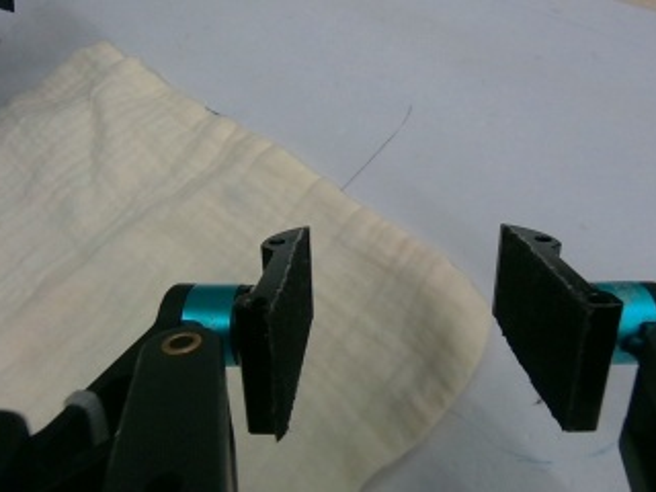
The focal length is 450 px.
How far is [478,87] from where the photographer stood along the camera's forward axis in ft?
0.65

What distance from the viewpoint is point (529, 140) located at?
0.585ft

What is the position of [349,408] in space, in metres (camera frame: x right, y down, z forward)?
(0.007, 0.052, 0.143)

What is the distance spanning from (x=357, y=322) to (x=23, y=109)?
23.8 cm

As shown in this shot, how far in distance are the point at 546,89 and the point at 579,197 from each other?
5.9cm

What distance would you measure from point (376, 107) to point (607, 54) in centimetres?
10.7

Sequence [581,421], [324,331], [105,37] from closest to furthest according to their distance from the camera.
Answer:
[581,421] → [324,331] → [105,37]

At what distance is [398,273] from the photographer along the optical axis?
16.2 centimetres

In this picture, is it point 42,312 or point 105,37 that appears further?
point 105,37

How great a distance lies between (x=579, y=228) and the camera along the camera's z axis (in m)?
0.15

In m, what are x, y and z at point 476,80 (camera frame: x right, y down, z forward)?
(0.069, -0.076, 0.201)

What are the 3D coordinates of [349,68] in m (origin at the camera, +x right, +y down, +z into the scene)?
(0.011, -0.089, 0.223)

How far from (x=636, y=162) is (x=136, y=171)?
21.7cm

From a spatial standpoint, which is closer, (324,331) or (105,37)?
(324,331)

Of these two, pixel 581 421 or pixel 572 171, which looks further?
pixel 572 171

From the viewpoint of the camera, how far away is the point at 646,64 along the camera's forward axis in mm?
184

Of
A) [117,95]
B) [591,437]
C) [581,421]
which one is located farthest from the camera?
[117,95]

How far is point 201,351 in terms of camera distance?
67 millimetres

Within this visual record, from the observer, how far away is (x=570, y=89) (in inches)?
7.35

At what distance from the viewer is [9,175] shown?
0.782ft

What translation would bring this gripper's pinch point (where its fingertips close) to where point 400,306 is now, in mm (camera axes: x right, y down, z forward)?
(9, 15, 44)

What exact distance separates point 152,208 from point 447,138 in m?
0.13

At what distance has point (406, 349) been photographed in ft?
0.49

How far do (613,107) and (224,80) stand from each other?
0.613ft

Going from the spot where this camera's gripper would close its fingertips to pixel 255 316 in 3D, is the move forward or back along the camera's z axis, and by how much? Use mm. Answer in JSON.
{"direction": "back", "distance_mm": 40}

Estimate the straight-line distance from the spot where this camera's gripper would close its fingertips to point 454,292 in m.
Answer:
0.05

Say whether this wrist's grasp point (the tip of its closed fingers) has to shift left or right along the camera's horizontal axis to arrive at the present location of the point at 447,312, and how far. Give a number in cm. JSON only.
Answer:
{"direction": "right", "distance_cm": 2.5}
